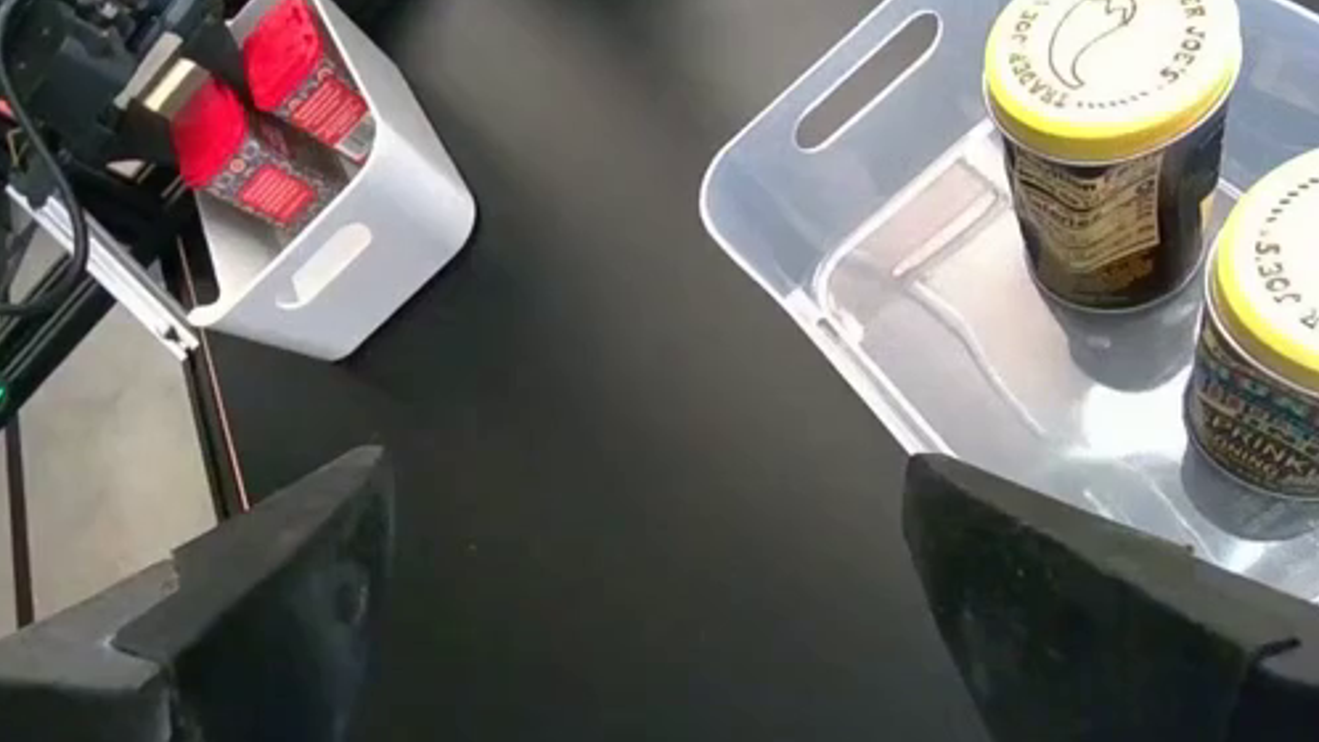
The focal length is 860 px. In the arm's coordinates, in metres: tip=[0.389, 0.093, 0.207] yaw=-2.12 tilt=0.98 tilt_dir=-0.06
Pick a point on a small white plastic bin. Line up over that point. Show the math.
Small white plastic bin: pixel (311, 292)
Where the gripper would land: (992, 650)
Offset right in the image ~ -0.253 m
Offset up in the image ~ 0.171 m
Image right, in the arm's axes = (cos(yaw), sin(yaw)) = (cos(-2.12), sin(-2.12)) = (-0.522, -0.853)
Image up, in the arm's axes = (-sin(yaw), cos(yaw)) = (0.853, -0.522)
Move = offset right * image right + offset up * image up = -0.253 * (-0.522, -0.853) + 0.171 * (0.853, -0.522) = (0.278, 0.127) m
Goal = tip + move = (0.389, 0.093) + (0.278, 0.127) = (0.667, 0.220) m
Distance to move = sqrt(0.278**2 + 0.127**2) = 0.306 m
Lined up to begin with (within 0.02 m)? 0.306 >= 0.02, so no
